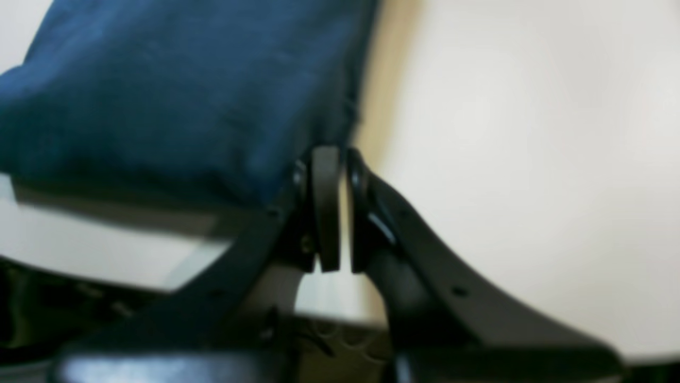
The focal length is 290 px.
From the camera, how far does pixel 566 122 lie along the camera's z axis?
0.482 ft

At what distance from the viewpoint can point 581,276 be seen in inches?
5.08

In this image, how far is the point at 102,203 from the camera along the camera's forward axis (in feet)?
0.480

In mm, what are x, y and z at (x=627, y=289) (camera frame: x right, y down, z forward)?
(127, 43, 127)

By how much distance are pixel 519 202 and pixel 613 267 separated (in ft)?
0.158

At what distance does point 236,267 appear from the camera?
0.064m

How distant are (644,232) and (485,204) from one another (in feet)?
0.239

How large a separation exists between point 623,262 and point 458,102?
0.345 feet

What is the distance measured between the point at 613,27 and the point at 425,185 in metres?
0.141

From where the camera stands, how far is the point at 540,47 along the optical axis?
0.517ft

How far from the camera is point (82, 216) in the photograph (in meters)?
0.145

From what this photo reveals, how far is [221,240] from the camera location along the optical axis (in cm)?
13.8

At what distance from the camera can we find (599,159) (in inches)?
5.56

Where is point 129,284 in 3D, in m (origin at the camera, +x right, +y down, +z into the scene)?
(-0.099, 0.044, 0.136)

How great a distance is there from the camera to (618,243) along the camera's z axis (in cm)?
13.2

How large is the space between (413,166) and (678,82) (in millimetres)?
148

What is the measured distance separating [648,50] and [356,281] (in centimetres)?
19.8

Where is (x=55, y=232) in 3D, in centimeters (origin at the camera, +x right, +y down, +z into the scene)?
(-14.2, 2.0, 14.3)
